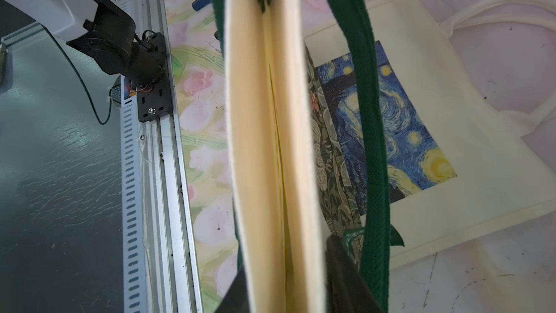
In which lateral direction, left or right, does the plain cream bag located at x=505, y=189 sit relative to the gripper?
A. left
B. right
B.
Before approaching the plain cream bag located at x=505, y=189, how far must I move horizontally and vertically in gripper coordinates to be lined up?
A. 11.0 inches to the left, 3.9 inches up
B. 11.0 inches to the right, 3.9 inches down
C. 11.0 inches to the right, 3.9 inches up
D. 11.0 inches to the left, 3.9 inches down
B.
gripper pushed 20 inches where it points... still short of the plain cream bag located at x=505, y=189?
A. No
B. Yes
A.
